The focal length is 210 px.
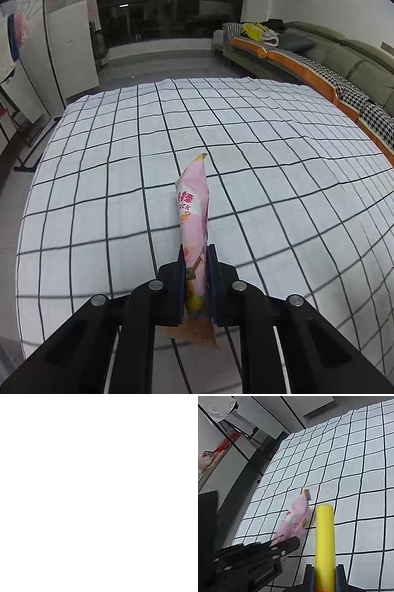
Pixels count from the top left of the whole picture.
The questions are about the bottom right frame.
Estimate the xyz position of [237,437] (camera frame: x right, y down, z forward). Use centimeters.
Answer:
(-46.2, -44.9, 152.5)

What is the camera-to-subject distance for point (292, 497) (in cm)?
38.5

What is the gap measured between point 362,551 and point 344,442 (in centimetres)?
25.7

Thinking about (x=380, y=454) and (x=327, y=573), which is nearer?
(x=327, y=573)

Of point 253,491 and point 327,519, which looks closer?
point 327,519

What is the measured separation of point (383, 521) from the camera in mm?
232

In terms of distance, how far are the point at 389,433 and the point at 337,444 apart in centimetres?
11.4

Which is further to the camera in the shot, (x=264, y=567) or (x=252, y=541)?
(x=252, y=541)

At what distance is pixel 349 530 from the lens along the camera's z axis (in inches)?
10.04

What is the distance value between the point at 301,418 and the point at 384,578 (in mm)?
1855

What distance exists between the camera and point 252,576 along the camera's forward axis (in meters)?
0.175

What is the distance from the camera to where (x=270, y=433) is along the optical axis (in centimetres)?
185.7

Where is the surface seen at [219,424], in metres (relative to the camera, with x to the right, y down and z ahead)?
(-0.684, -0.628, 1.661)

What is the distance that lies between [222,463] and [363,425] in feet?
3.878

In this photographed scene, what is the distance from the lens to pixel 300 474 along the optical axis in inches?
16.84

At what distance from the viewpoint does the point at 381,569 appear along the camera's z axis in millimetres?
192

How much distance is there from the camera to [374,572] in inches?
7.69
